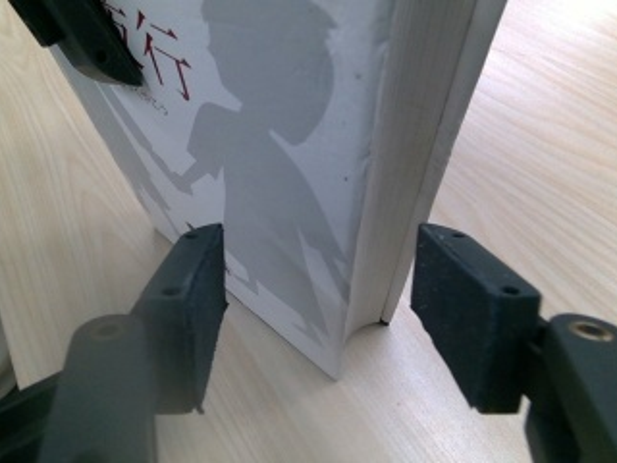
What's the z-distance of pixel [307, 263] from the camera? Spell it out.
Six inches

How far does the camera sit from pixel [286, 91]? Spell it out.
Four inches

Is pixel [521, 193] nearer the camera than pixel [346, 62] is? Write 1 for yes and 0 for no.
0

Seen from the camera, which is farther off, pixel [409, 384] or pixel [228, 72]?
Pixel [409, 384]

